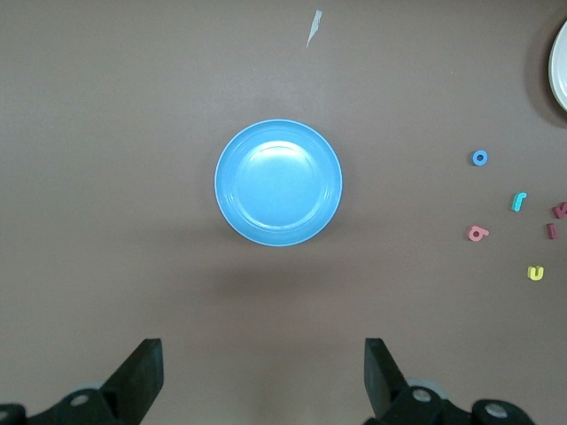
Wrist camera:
**is there a blue plate here
Answer yes or no.**
yes

**Is the point at (159, 112) farther from the camera than the point at (492, 344)? Answer yes or no.**
no

